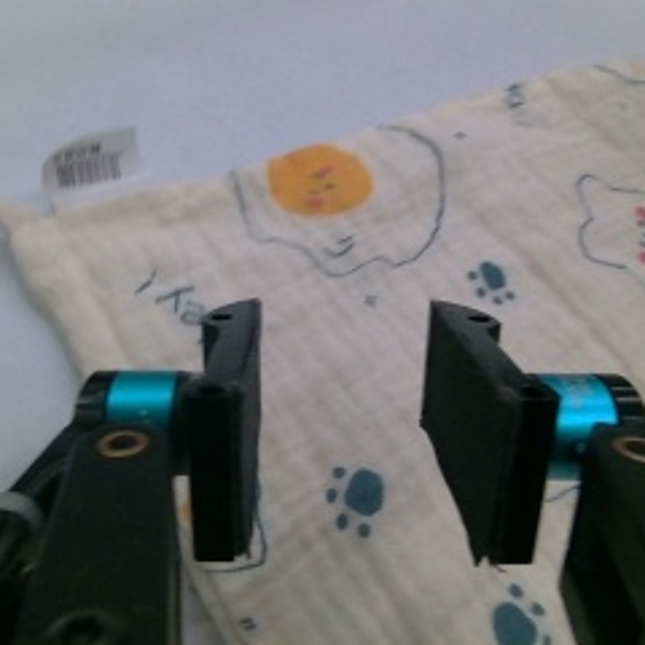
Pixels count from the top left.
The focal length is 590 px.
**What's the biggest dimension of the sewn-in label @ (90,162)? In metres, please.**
0.033 metres.

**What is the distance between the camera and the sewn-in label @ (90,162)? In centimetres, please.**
18.7 centimetres.

